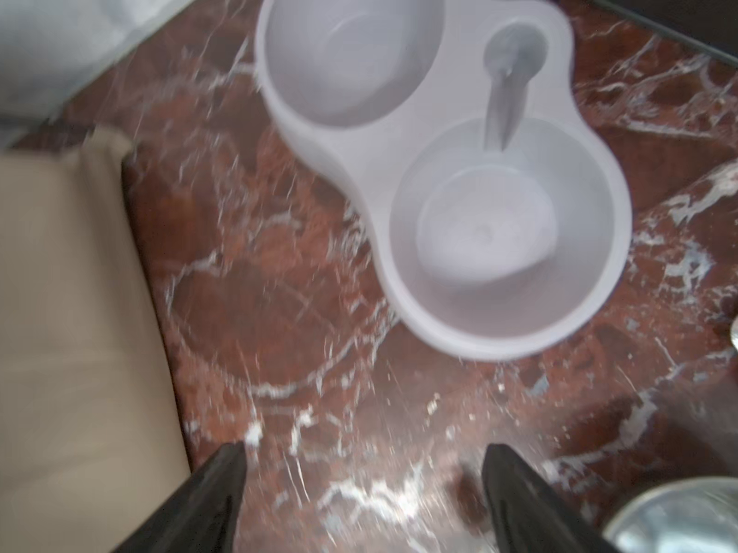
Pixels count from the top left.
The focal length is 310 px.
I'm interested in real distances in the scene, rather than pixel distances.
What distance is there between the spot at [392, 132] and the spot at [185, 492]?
Approximately 19.0 centimeters.

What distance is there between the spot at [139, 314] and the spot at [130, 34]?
Approximately 27.1 centimeters.

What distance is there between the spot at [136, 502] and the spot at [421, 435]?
Approximately 22.8 centimeters.

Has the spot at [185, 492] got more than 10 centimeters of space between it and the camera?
nope

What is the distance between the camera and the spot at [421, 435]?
Looks like 24.0 centimeters.

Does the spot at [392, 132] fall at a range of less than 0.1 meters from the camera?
nope

